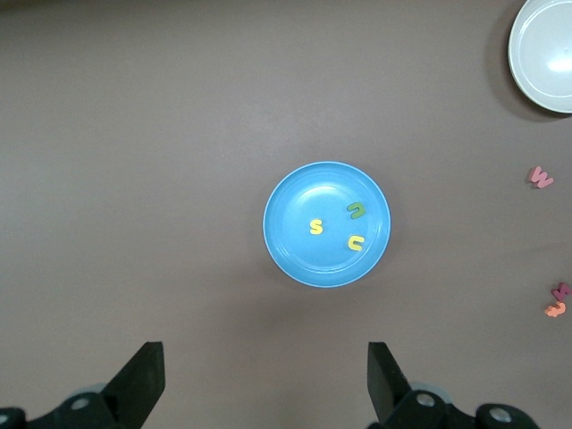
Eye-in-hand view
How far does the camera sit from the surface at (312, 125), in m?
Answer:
0.545
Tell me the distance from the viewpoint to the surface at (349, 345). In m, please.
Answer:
0.581
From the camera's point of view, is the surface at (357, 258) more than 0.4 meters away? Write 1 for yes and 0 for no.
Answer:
1
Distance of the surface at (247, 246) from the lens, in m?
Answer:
0.566
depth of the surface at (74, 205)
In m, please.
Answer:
0.563
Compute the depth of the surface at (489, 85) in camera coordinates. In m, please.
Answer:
0.535
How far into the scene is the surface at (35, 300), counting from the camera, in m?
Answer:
0.581
